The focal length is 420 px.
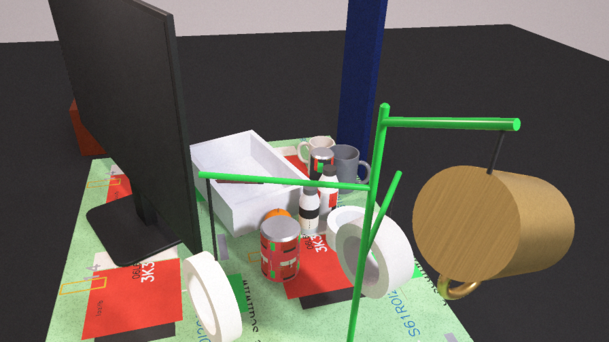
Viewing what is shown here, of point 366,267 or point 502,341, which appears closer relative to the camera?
point 366,267

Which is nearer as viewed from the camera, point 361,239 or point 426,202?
point 426,202

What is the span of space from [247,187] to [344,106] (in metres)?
1.658

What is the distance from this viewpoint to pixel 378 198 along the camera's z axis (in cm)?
240.3

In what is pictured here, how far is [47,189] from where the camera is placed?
2.360 m

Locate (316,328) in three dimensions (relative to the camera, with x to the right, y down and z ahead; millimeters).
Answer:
(20, 267, 721)

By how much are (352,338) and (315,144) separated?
2.084 ft

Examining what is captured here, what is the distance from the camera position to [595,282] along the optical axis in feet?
6.286

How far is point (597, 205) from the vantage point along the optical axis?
242.4cm

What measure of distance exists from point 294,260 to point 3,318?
4.895 ft

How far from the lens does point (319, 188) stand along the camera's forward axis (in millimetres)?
928

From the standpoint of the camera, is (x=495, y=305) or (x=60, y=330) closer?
(x=60, y=330)

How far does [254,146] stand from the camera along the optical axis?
3.775ft

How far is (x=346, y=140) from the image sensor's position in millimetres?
2643

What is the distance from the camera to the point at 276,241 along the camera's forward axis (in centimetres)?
74.4

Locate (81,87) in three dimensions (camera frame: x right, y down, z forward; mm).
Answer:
(-479, -179, 914)

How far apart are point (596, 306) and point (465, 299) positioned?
1.811 feet
